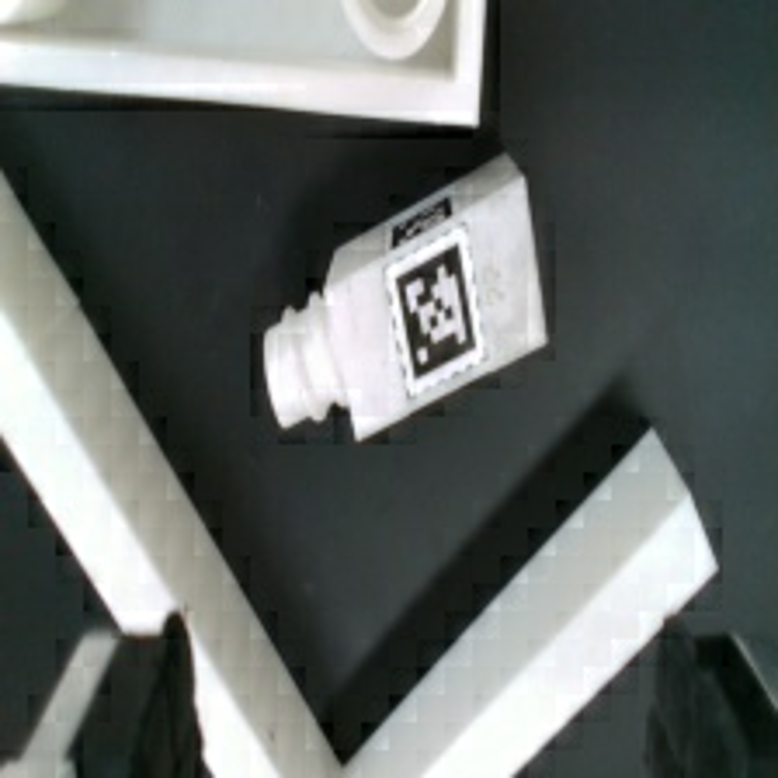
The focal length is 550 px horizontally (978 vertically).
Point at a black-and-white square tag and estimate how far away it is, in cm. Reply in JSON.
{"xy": [432, 296], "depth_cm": 16.6}
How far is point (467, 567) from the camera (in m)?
0.218
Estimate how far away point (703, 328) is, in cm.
19.8
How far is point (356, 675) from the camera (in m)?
0.230
